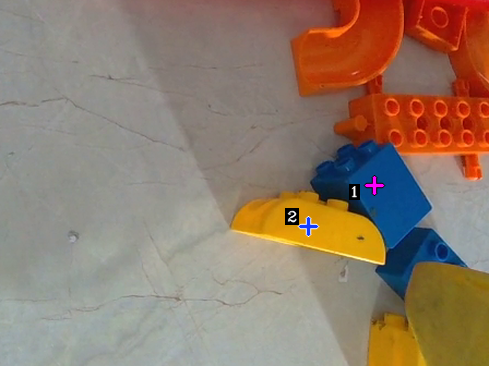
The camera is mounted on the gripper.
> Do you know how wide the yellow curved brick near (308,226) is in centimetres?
roughly 2.4 cm
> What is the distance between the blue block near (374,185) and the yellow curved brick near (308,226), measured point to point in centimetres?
roughly 4.0 cm
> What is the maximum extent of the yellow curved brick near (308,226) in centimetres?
roughly 6.3 cm
